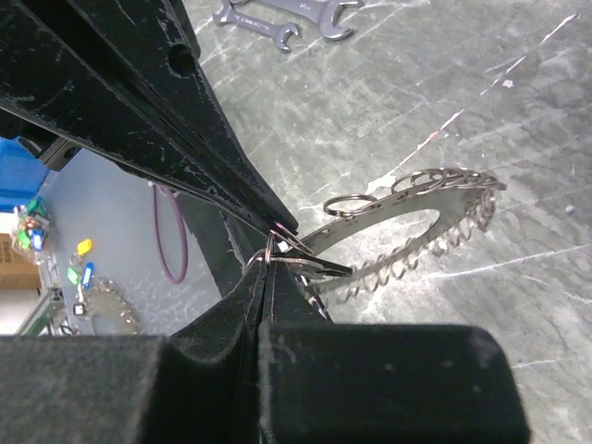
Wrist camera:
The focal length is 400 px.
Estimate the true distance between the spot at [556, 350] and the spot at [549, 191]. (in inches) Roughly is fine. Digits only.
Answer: 5
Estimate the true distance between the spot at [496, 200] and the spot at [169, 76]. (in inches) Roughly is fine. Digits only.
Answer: 12
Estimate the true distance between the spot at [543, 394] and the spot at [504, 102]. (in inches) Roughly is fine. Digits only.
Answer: 9
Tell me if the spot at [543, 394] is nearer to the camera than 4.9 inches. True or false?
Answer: False.
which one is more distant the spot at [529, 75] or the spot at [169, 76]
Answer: spot at [529, 75]
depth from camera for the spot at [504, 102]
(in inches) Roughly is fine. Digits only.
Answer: 13
